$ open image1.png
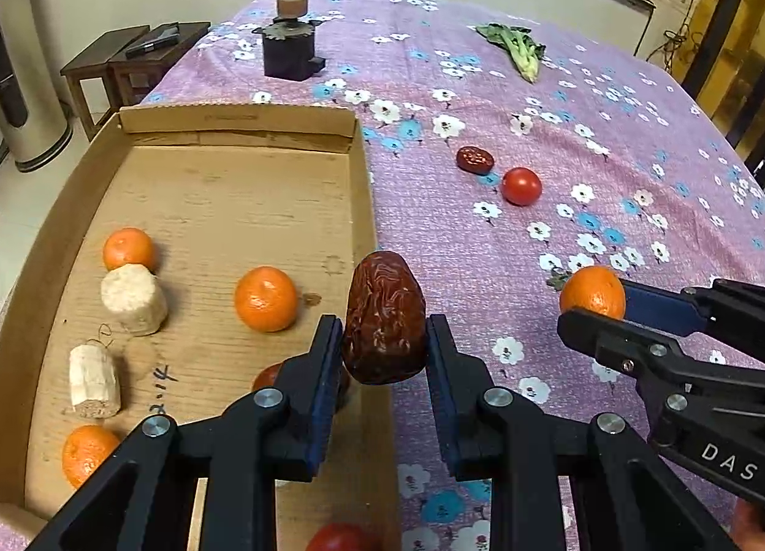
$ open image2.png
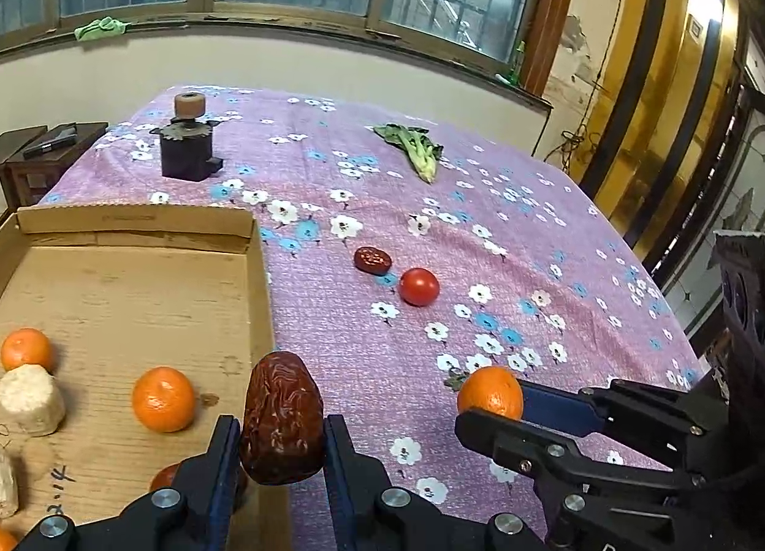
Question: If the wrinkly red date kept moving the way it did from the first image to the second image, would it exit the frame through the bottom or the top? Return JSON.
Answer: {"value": "the bottom"}

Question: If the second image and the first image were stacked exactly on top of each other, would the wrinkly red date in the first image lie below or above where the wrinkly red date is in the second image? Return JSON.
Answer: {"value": "above"}

